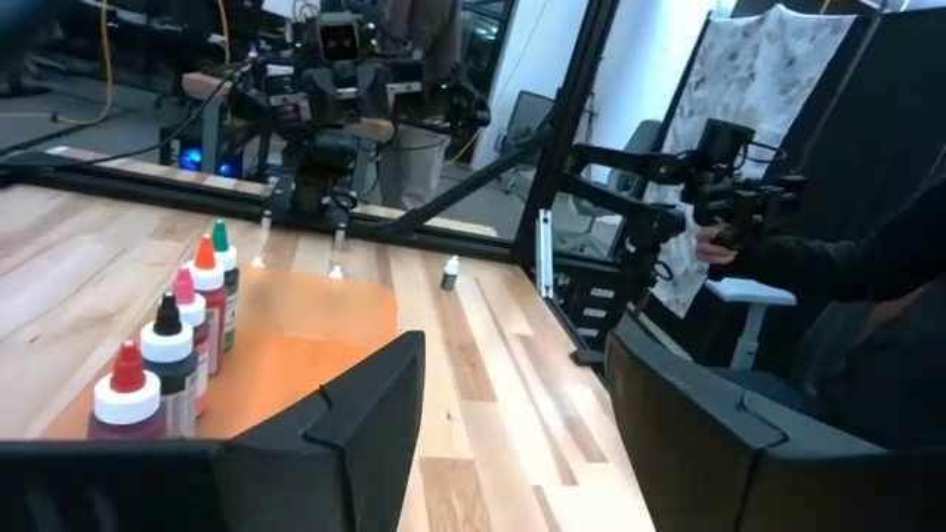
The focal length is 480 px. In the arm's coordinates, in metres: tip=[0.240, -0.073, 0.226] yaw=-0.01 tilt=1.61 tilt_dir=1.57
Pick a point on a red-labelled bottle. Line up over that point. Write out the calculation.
Red-labelled bottle: at (204, 268)
Spot straight below the gripper: below the image
Offset right in the image ≈ -0.193 m
Offset up in the image ≈ 0.247 m
Image right, in the arm's axes = (cos(yaw), sin(yaw)) = (cos(-0.01), sin(-0.01)) = (1.000, -0.010)
Image up, in the arm's axes = (-sin(yaw), cos(yaw)) = (0.010, 1.000)
Move = offset right * image right + offset up * image up = -0.193 * (1.000, -0.010) + 0.247 * (0.010, 1.000) = (-0.191, 0.249) m
Target = tip + move = (0.240, -0.073) + (-0.191, 0.249) = (0.049, 0.176) m
Distance to move = sqrt((-0.191)^2 + 0.249^2) = 0.314 m
Lined up before the move (within 0.02 m)? 0.314 >= 0.02, so no
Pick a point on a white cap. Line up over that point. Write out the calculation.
White cap: at (120, 408)
Spot straight below the gripper: below the image
Offset right in the image ≈ -0.156 m
Offset up in the image ≈ 0.103 m
Image right, in the arm's axes = (cos(yaw), sin(yaw)) = (cos(-0.01), sin(-0.01)) = (1.000, -0.010)
Image up, in the arm's axes = (-sin(yaw), cos(yaw)) = (0.010, 1.000)
Move = offset right * image right + offset up * image up = -0.156 * (1.000, -0.010) + 0.103 * (0.010, 1.000) = (-0.155, 0.105) m
Target = tip + move = (0.240, -0.073) + (-0.155, 0.105) = (0.085, 0.032) m
Distance to move = sqrt((-0.155)^2 + 0.105^2) = 0.187 m
Lined up before the move (within 0.02 m)? 0.187 >= 0.02, so no
